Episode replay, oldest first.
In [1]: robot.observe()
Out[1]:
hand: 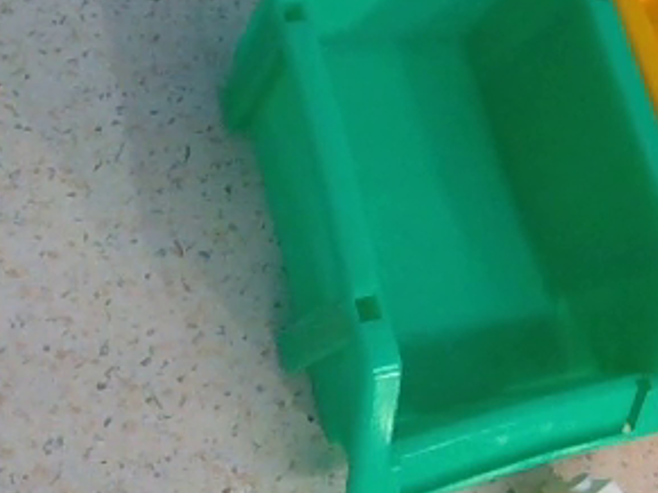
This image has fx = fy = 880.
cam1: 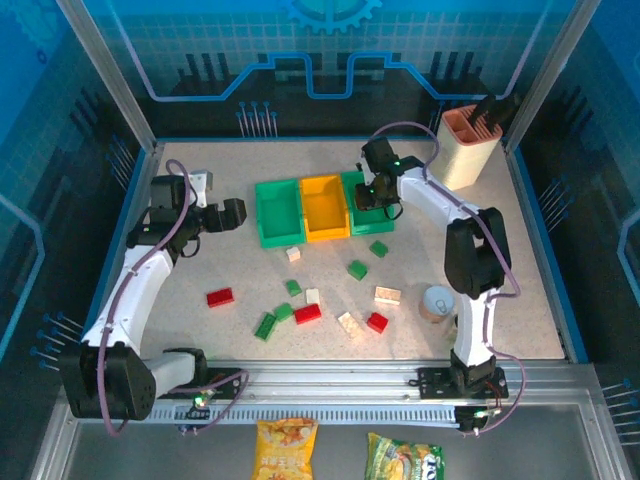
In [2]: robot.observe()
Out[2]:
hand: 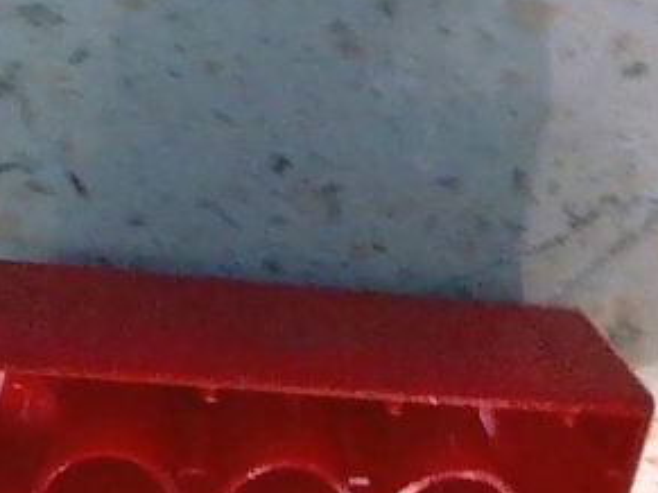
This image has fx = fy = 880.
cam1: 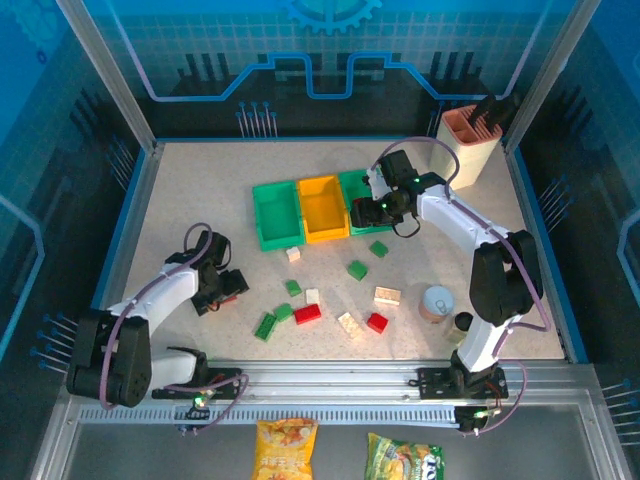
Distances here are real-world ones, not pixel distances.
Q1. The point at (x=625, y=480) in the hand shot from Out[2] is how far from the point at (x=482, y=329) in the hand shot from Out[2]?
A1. roughly 2.0 centimeters

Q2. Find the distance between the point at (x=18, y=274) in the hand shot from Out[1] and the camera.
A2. It's 28.5 centimeters away.

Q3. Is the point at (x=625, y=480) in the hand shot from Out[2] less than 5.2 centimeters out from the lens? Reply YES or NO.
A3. NO

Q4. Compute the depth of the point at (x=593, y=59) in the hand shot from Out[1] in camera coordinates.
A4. 29.1 centimeters from the camera.

